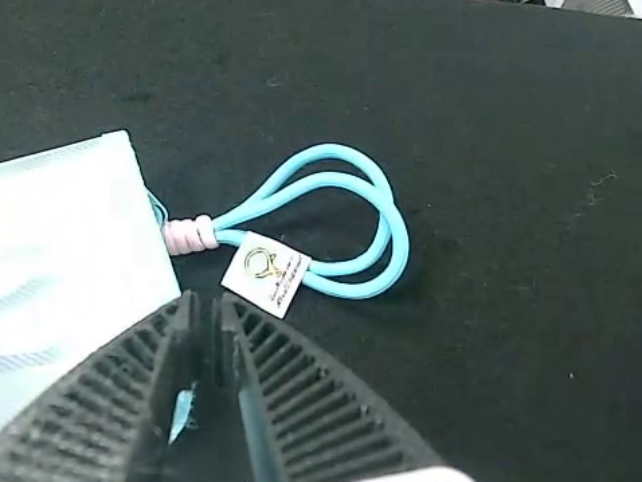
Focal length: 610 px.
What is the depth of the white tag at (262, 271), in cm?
24.4
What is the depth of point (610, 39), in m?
0.332
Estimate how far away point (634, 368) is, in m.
0.218
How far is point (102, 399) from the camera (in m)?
0.098
